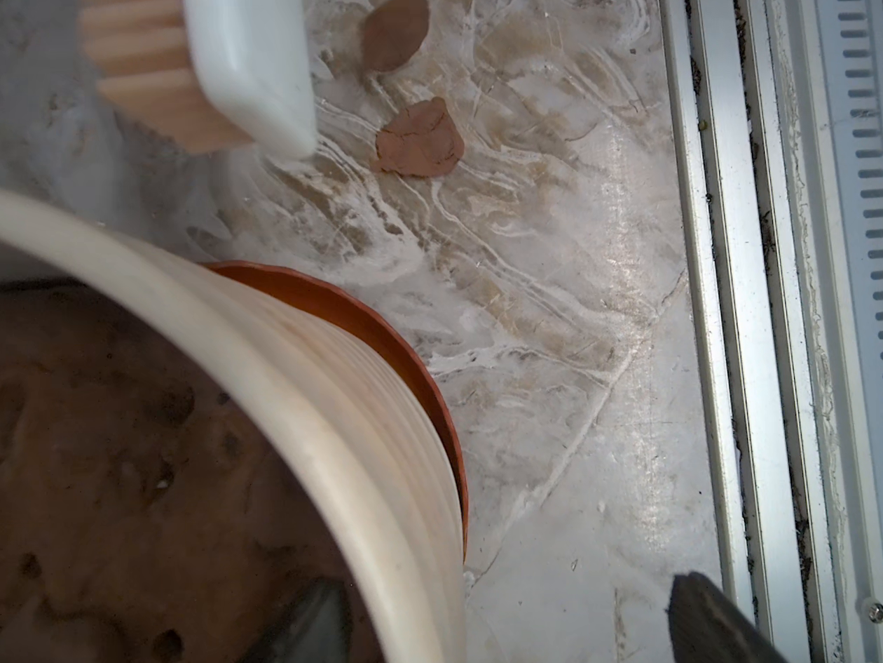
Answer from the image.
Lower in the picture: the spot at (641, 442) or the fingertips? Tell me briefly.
The fingertips are lower in the picture.
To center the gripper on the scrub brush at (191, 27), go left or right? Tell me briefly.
I'm going with left.
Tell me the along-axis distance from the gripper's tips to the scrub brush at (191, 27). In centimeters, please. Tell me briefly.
Looks like 2.6 cm.
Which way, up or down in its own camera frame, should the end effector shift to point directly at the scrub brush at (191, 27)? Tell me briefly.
Looks like up.
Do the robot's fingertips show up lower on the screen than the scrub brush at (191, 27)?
Yes.
